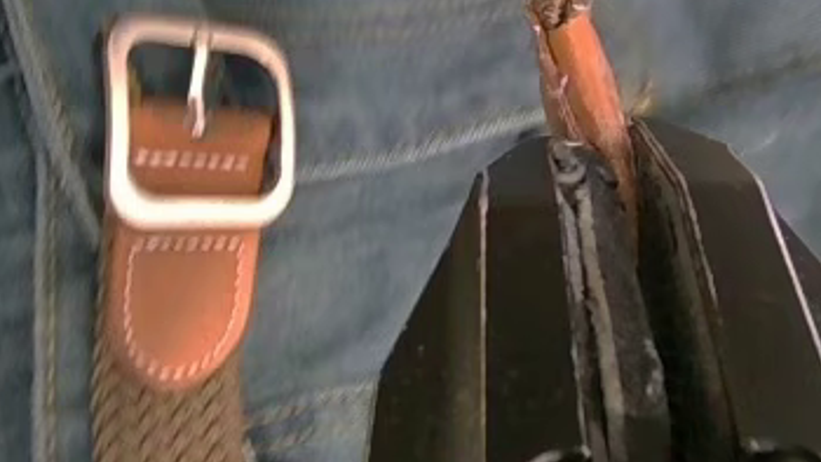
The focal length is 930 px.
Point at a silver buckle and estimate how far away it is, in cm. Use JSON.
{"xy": [141, 209], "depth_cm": 16.3}
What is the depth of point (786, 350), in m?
0.06
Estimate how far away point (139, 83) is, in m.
0.17
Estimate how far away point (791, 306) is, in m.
0.06
